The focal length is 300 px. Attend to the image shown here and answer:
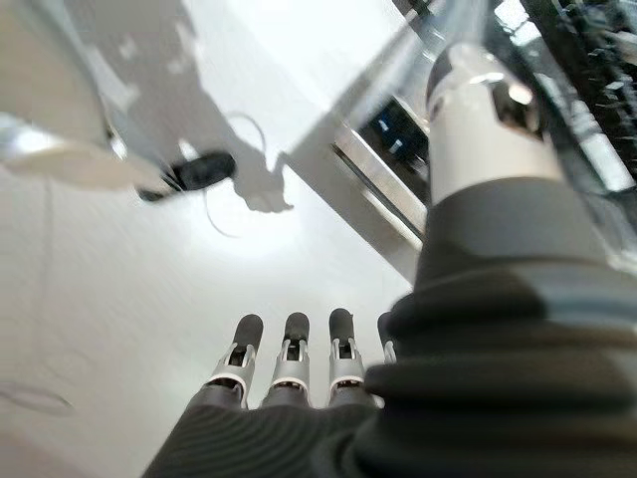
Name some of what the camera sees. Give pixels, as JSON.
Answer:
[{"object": "dishwasher door", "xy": [388, 198]}]

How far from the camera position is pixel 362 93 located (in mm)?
569

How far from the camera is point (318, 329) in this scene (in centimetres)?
70.3

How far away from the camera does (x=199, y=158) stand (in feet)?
1.820

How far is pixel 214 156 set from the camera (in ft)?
1.830

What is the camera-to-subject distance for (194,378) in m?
0.699
